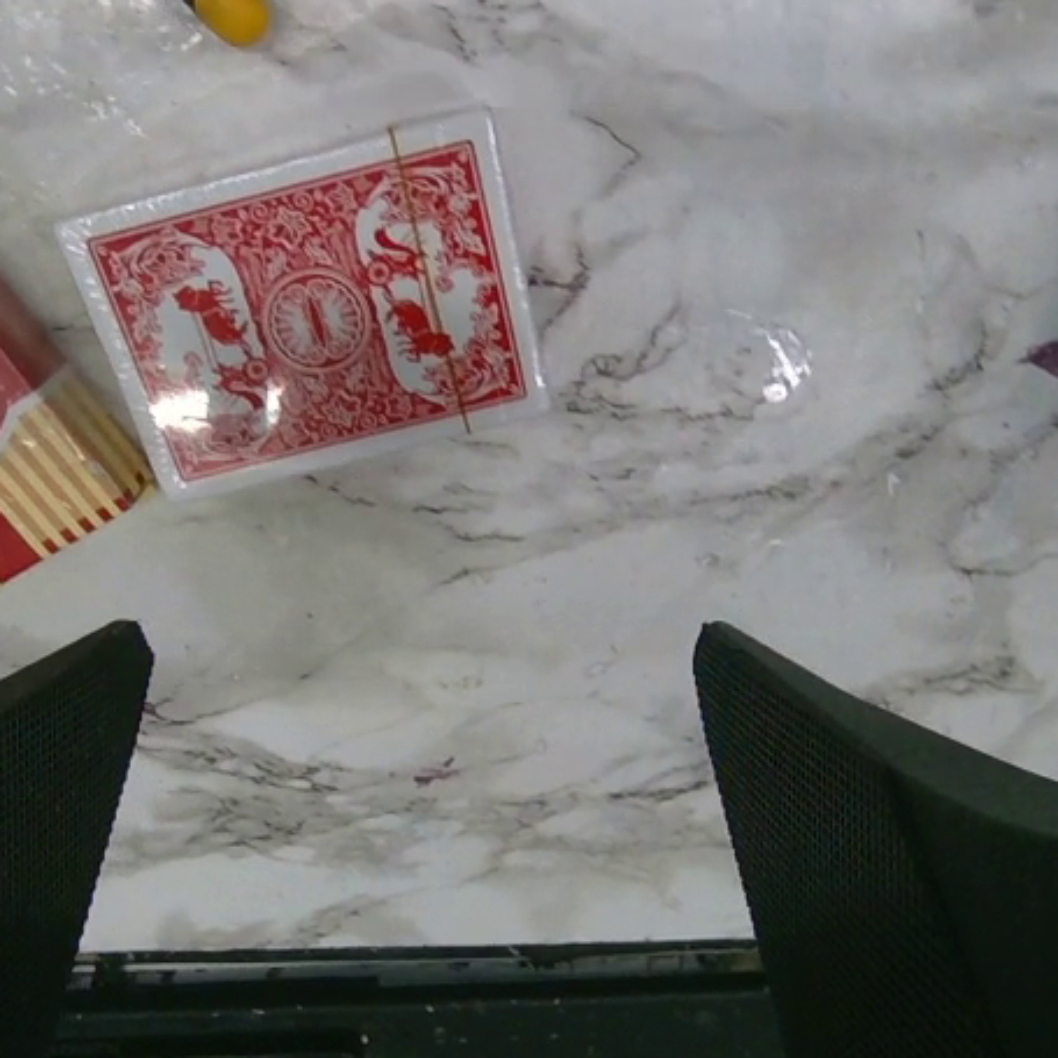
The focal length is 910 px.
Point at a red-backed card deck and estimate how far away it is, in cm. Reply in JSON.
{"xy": [317, 312], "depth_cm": 19.1}
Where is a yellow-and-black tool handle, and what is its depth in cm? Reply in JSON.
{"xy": [224, 3], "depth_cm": 16.7}
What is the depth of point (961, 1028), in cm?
7.4
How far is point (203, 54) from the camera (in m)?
0.184
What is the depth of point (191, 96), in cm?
18.8
